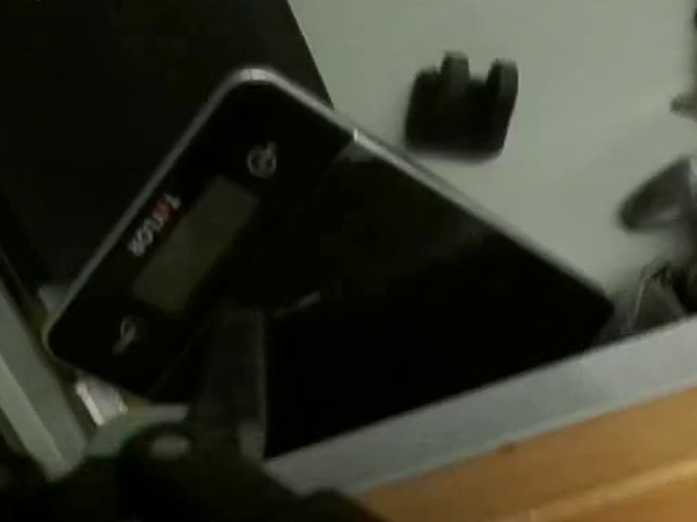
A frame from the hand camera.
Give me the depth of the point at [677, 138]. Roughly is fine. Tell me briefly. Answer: That's 421 mm.
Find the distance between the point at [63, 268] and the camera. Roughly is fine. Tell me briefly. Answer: Approximately 396 mm.
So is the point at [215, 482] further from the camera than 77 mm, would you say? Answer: yes
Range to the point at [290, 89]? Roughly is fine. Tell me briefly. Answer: I'd say 364 mm.
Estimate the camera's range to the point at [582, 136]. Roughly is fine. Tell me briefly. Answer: Looks like 420 mm.
